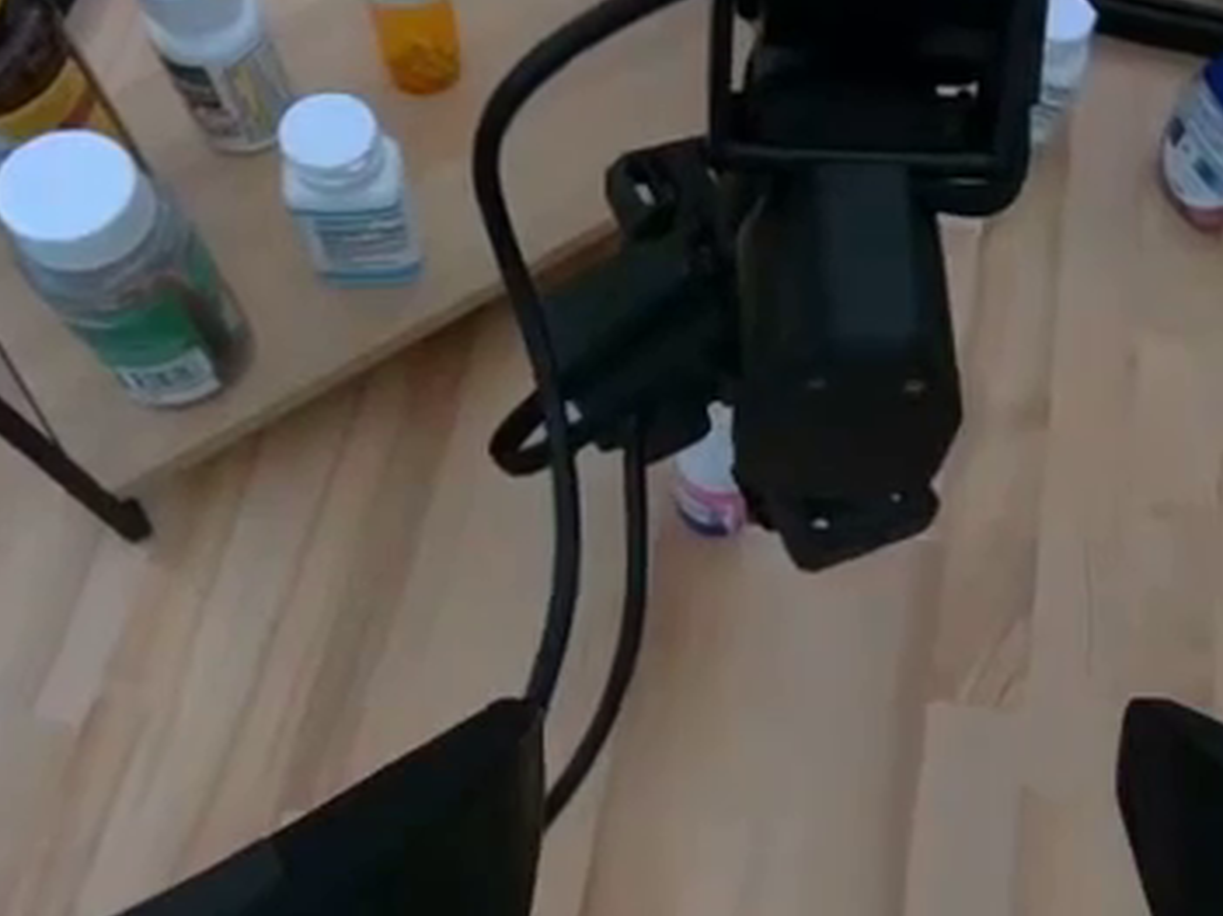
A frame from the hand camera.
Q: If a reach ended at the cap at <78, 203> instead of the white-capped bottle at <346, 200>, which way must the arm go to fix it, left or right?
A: Right
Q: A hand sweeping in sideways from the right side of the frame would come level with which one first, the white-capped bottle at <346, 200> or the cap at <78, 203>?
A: The white-capped bottle
